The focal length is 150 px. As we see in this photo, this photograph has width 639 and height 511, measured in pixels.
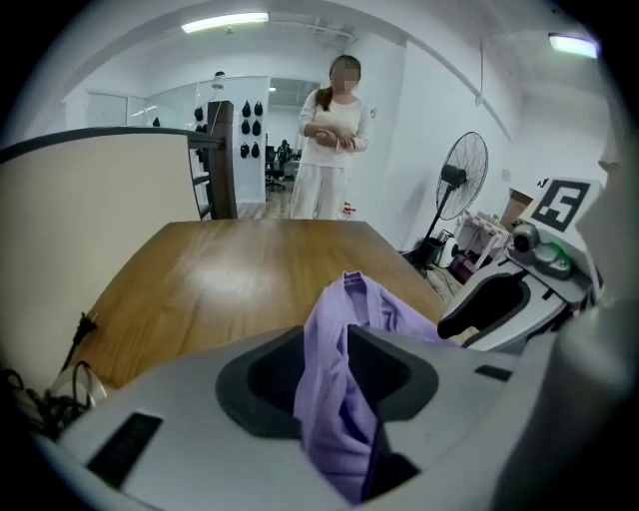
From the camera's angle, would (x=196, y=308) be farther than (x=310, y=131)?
No

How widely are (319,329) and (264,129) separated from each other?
10.327ft

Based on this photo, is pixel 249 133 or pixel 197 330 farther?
pixel 249 133

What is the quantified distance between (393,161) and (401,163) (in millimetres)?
80

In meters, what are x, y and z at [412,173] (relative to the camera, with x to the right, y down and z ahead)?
(0.783, -0.696, 1.106)

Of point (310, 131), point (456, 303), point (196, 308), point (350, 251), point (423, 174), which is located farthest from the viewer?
point (423, 174)

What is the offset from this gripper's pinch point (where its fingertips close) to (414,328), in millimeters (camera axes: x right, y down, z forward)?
(105, 40, 47)

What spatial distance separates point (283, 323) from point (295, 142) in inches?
198.83

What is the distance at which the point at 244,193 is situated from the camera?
265.4 centimetres

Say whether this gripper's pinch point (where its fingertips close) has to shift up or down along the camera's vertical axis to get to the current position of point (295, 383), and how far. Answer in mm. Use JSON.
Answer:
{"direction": "down", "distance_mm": 33}

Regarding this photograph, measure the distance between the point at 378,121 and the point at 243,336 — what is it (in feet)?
5.489

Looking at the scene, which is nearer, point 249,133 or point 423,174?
point 423,174

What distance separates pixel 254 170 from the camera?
8.107 feet

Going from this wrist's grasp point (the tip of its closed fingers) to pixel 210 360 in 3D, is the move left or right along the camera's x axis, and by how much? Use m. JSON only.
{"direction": "left", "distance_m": 0.057}

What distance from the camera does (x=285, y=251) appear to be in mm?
282

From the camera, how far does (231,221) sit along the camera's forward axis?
35.9 centimetres

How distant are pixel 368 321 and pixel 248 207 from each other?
2.921 meters

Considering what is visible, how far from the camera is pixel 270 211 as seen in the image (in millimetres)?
2490

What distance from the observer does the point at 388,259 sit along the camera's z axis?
0.303 metres

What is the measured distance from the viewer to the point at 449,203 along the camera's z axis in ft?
3.329

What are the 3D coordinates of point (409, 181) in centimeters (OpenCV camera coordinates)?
(76.5, -63.3, 114.3)

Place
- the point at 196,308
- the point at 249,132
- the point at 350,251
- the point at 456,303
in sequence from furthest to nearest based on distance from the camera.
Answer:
the point at 249,132, the point at 350,251, the point at 196,308, the point at 456,303

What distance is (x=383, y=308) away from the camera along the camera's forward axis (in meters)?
0.180

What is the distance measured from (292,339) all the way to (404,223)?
62.48 inches

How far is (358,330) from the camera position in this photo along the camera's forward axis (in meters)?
0.090

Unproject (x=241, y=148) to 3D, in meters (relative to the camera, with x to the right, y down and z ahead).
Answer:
(-1.445, -1.865, 2.166)

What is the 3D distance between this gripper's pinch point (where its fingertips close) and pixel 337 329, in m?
0.043
